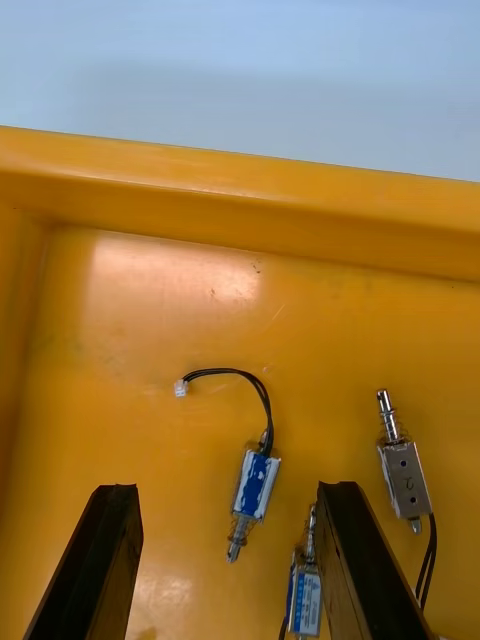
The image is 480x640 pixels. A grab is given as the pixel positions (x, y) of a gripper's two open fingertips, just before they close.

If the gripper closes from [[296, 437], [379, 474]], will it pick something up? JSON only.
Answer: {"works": false, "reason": "misses"}

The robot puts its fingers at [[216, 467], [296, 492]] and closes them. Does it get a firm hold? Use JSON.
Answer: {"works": true}

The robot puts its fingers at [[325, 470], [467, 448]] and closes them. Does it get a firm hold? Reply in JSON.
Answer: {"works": true}

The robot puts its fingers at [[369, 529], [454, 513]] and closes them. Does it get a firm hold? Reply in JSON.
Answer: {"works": false, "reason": "blocked"}

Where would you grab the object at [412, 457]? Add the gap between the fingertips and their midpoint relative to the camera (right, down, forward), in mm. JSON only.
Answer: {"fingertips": [[353, 465], [437, 448]], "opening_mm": 37, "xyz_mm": [74, 66, 174]}

